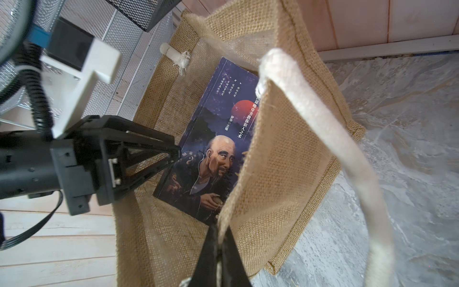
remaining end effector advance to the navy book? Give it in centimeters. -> 9.8 centimetres
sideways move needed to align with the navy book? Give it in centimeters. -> left by 3.2 centimetres
